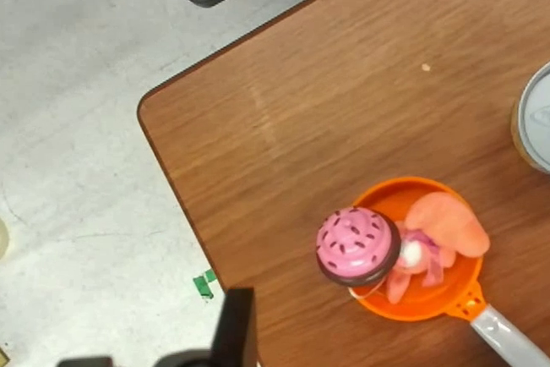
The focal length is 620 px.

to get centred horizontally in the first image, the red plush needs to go left.
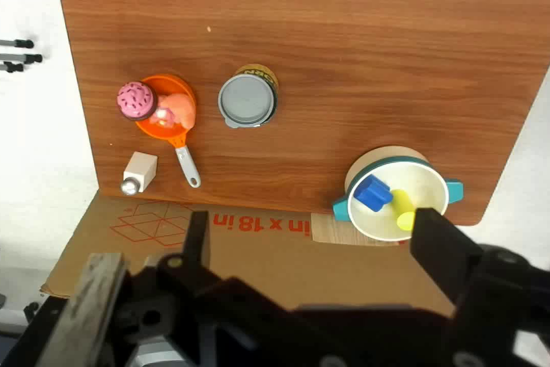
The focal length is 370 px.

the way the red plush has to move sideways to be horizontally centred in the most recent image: right.
